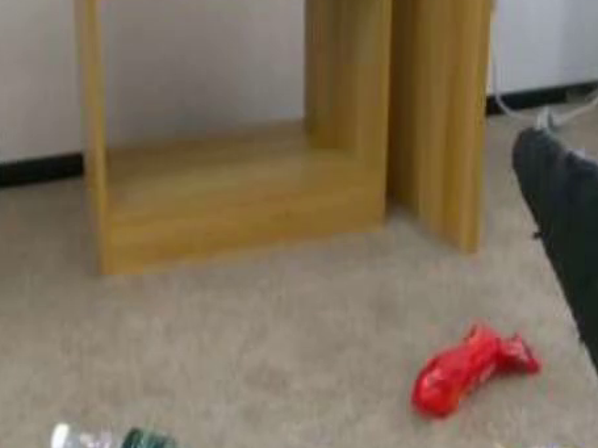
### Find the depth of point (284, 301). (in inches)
43.0 inches

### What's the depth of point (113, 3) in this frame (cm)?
148.5 centimetres

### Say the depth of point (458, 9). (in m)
1.189 metres

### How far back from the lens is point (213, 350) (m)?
0.972 metres

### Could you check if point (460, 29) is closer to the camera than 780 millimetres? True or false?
False

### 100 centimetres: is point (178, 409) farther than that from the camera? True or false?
False

